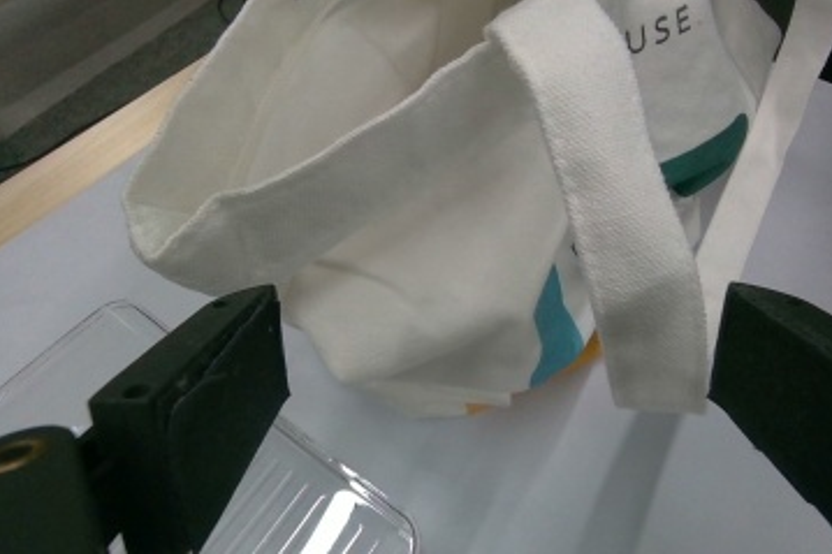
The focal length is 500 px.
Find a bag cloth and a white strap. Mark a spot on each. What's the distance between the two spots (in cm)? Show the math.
Bag cloth: at (406, 142), depth ≈ 12.2 cm
White strap: at (557, 33), depth ≈ 10.4 cm
Gap in the image plane ≈ 3.8 cm
Depth gap = 12.2 − 10.4 = 1.8 cm
Straight-line distance = √(gap in the image plane² + depth gap²) = √(3.8² + 1.8²) = 4.2 cm
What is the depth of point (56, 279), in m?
0.294
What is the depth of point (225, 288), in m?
0.129
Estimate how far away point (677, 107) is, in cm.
20.9
